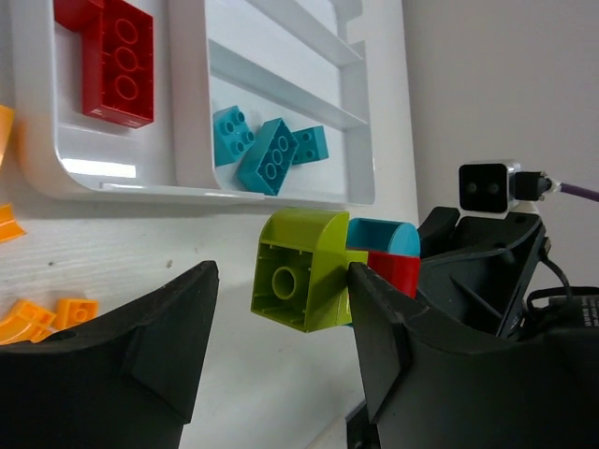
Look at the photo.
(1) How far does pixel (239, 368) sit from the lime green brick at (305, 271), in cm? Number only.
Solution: 17.7
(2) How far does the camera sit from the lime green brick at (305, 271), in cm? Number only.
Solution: 14.6
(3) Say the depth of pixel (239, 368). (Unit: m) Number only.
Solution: 0.288
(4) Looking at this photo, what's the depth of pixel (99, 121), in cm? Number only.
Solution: 20.6
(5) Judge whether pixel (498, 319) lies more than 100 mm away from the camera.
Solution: Yes
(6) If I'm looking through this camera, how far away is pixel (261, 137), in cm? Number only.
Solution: 30.2
